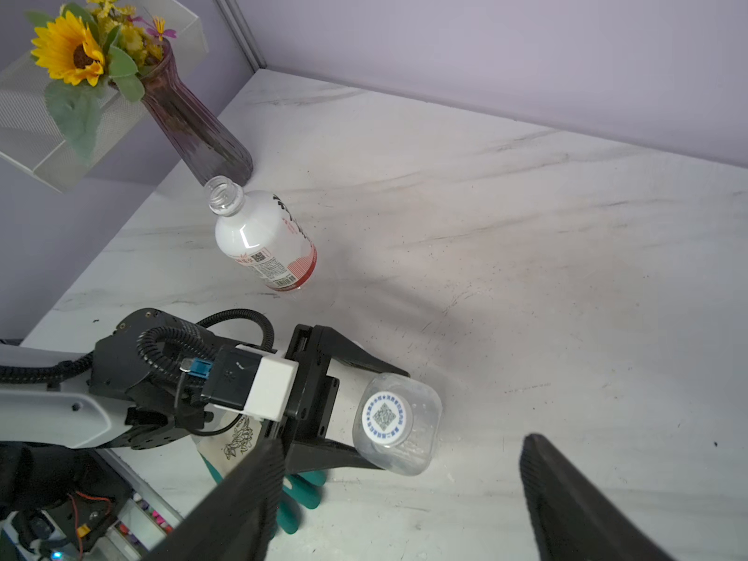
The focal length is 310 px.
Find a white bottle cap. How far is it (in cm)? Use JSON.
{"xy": [386, 417], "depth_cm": 20.0}
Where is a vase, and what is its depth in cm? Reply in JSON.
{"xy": [212, 150], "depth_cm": 53.5}
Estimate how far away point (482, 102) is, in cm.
58.8
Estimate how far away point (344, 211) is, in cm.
53.1
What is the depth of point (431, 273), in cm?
45.9
